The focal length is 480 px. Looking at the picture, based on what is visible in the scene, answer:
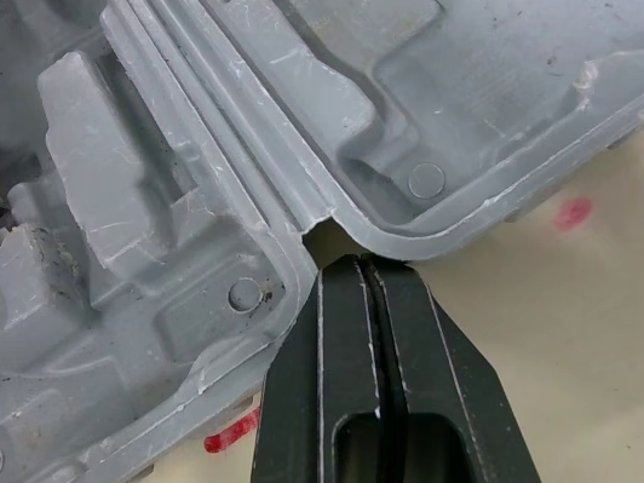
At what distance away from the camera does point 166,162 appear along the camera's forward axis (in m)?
0.119

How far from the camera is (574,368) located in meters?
0.104

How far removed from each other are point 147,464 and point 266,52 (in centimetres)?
8.9

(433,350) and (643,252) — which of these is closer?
(433,350)

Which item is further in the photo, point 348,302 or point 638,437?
point 638,437

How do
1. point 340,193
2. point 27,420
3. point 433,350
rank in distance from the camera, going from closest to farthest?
point 433,350
point 340,193
point 27,420

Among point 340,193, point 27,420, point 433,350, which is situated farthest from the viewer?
point 27,420

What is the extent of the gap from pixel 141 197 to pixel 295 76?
1.73 inches

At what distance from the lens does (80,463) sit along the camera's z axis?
0.087 m

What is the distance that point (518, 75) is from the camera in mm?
108

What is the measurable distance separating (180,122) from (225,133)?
14 millimetres

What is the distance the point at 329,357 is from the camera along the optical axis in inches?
2.48

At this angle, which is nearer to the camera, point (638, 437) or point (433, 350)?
point (433, 350)

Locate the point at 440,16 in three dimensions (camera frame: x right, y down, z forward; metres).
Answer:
(0.029, -0.056, 0.118)

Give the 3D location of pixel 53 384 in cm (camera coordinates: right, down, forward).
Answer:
(-6.4, 3.4, 11.2)

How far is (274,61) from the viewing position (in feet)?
0.349

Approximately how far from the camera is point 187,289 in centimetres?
11.1

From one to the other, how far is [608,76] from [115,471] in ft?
0.372

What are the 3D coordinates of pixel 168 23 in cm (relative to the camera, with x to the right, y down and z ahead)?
(-3.8, -5.4, 11.6)

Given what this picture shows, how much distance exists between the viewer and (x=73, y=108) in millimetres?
119

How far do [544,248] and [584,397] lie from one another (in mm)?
33

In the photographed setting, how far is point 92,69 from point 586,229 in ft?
0.422

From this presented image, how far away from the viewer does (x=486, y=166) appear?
0.101m
